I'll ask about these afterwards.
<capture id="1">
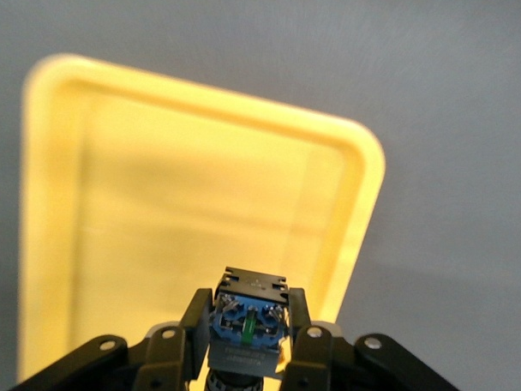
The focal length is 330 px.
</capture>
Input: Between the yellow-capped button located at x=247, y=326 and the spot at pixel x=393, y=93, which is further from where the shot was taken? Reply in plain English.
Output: I'd go with the spot at pixel x=393, y=93.
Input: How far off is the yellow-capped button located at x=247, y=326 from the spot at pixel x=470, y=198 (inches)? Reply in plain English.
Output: roughly 9.1 in
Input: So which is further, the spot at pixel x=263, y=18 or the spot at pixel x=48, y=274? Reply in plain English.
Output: The spot at pixel x=48, y=274, by depth.
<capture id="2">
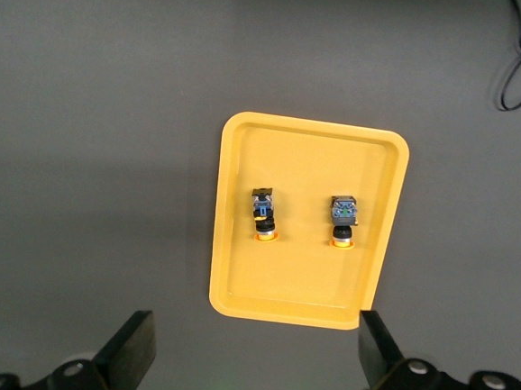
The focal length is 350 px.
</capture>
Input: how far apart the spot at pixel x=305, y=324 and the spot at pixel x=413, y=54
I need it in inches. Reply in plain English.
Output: I get 17.5 in.
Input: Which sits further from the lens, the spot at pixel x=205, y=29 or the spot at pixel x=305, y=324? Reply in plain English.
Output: the spot at pixel x=305, y=324
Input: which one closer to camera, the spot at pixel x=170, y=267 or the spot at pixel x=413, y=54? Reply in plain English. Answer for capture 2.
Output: Looks like the spot at pixel x=413, y=54.
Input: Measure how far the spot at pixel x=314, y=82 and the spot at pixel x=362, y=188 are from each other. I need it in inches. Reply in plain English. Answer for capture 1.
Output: My estimate is 3.5 in.
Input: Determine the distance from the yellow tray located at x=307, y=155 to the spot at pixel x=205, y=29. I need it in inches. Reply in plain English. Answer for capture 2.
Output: Approximately 8.8 in.
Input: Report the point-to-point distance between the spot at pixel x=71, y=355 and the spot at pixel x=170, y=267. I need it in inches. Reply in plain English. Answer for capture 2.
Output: I get 11.0 in.
